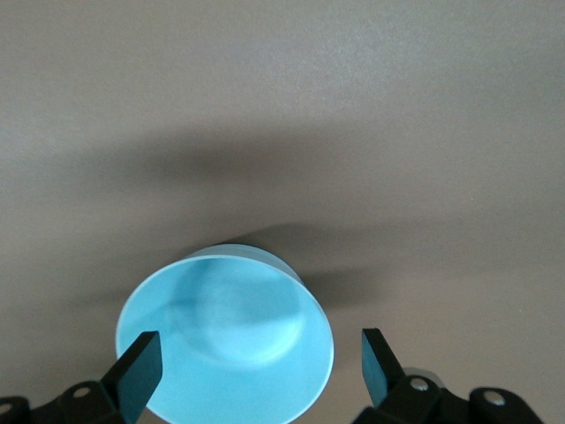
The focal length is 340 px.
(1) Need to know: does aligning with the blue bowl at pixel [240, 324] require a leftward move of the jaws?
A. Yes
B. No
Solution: A
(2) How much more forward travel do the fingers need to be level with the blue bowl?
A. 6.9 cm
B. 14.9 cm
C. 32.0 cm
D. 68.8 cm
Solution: A
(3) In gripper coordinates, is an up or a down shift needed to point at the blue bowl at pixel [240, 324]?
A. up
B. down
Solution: B
